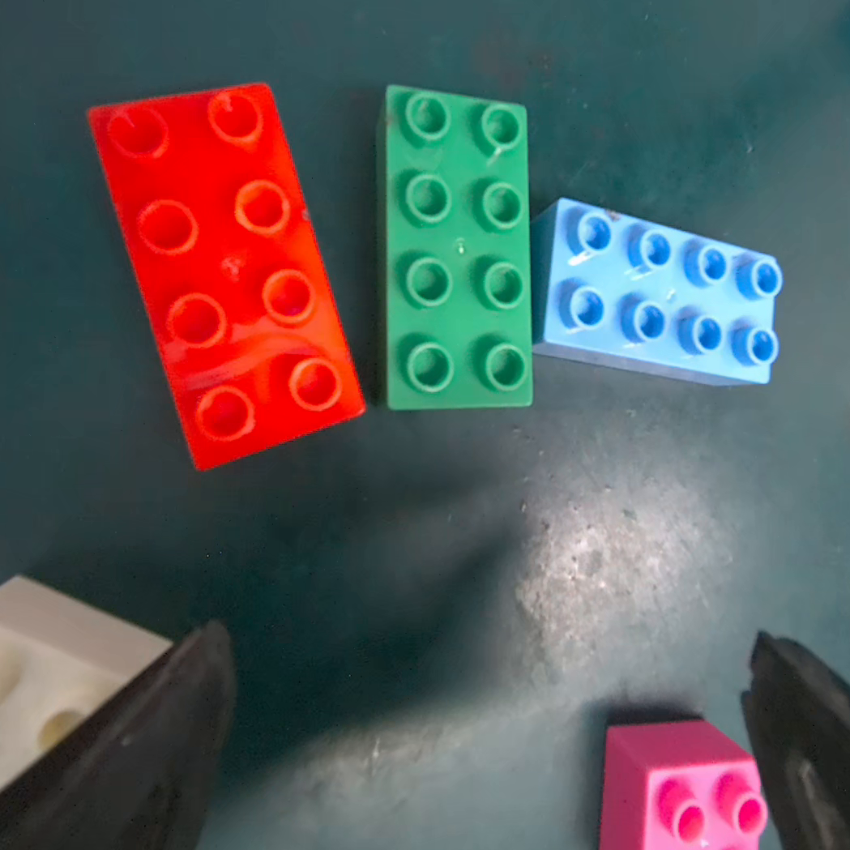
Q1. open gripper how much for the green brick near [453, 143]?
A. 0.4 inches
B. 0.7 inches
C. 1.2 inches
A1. C

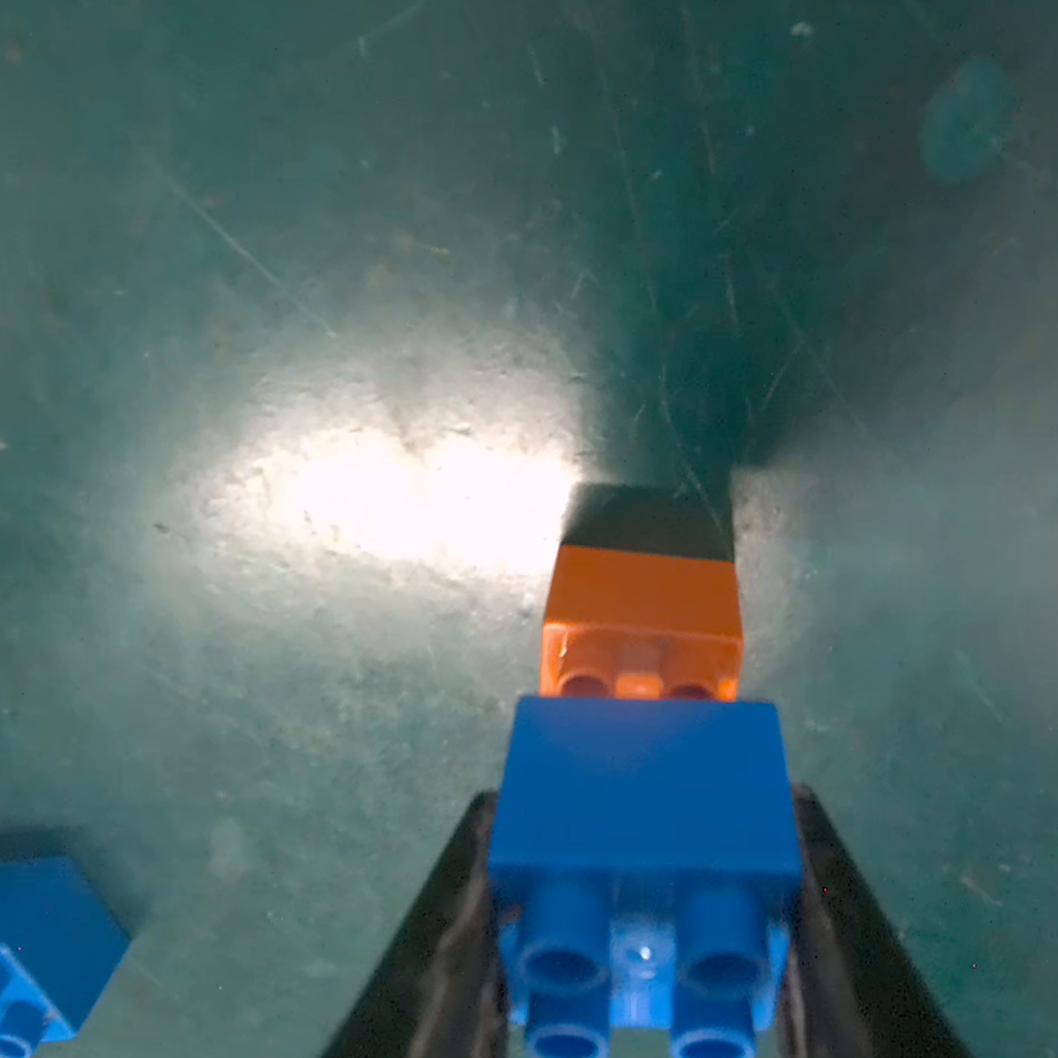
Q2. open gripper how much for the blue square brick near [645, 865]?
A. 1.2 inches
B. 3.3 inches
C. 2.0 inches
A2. A

